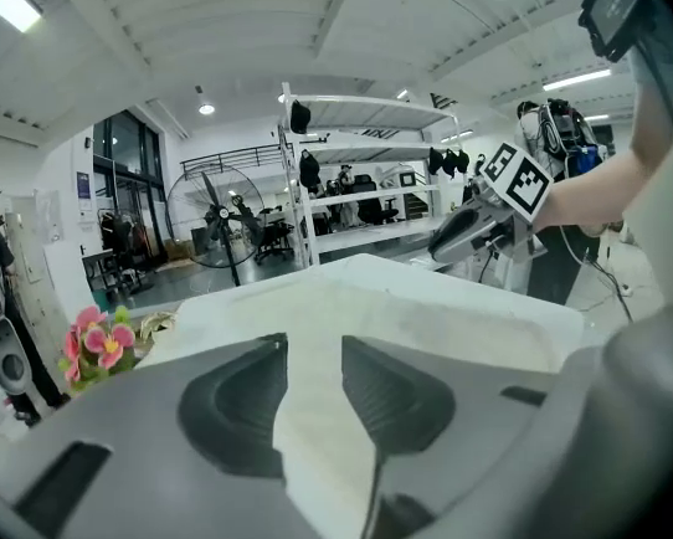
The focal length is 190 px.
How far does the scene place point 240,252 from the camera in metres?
1.357

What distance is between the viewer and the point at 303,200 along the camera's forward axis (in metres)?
1.297

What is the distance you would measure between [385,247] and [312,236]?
177.5 cm

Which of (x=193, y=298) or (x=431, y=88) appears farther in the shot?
(x=431, y=88)

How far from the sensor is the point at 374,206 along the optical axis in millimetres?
3067

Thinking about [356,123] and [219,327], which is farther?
[356,123]

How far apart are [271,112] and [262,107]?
0.489 meters

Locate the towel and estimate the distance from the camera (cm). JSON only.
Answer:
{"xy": [414, 321], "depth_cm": 32.0}

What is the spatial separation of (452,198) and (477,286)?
2.599 meters

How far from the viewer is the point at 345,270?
0.623m

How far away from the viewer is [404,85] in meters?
1.940

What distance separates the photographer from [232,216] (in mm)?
1225

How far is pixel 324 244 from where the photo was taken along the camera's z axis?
1600 millimetres

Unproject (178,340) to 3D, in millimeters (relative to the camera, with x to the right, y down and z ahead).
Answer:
(-319, 158, 300)

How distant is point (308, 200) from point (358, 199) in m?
0.421

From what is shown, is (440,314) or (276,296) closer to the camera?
(440,314)

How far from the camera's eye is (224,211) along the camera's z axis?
112.1 centimetres

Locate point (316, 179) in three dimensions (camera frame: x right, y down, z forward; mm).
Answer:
(-141, -658, 1263)
